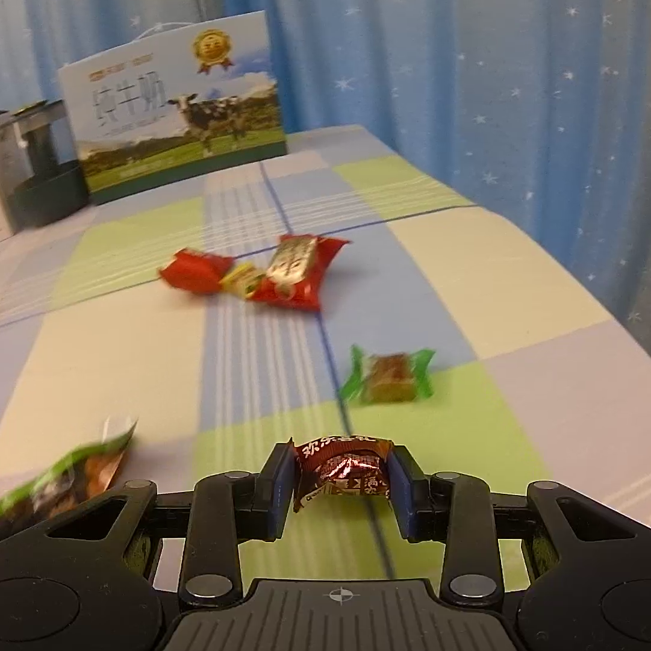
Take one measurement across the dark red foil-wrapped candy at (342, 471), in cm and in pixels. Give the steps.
Real size ≈ 1.8 cm
Edges: (339, 436), (345, 493)
Apparent size = √((345 − 339)² + (493 − 436)²) = 57 px
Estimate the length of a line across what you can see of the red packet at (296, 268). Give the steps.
Real size ≈ 3.4 cm
Edges: (272, 258), (322, 280)
Apparent size = √((322 − 272)² + (280 − 258)²) = 55 px
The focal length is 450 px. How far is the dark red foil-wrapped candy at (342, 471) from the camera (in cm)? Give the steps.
Distance = focal length × real size ÷ apparent size = 450 × 1.8 ÷ 57 = 14.2 cm
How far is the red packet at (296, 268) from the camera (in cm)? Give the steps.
Distance = focal length × real size ÷ apparent size = 450 × 3.4 ÷ 55 = 27.8 cm
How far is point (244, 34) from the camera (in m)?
0.45
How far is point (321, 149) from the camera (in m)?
0.55
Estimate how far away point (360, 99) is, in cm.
68.1
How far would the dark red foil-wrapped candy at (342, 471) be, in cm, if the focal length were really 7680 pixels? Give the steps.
Distance = focal length × real size ÷ apparent size = 7680 × 1.8 ÷ 57 = 242.5 cm
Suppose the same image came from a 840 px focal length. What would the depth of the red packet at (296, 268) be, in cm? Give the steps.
Distance = focal length × real size ÷ apparent size = 840 × 3.4 ÷ 55 = 51.9 cm
